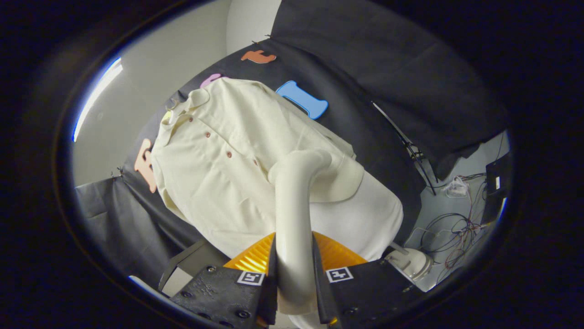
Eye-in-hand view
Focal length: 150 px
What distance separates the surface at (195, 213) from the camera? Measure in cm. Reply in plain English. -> The depth of the surface at (195, 213) is 28.2 centimetres.
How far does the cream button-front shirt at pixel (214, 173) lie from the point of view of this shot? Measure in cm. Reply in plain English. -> Seen from the camera, the cream button-front shirt at pixel (214, 173) lies at a depth of 30.3 centimetres.
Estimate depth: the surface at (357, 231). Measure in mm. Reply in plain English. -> Along the camera's viewing axis, the surface at (357, 231) is 270 millimetres out.
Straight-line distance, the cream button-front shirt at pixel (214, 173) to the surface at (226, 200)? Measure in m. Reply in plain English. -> A straight line from the cream button-front shirt at pixel (214, 173) to the surface at (226, 200) would be 0.074 metres long.
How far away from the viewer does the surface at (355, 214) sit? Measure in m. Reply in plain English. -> Measured from the camera, the surface at (355, 214) is 0.276 metres away.
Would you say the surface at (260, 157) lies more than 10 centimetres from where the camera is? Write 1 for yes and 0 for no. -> 1
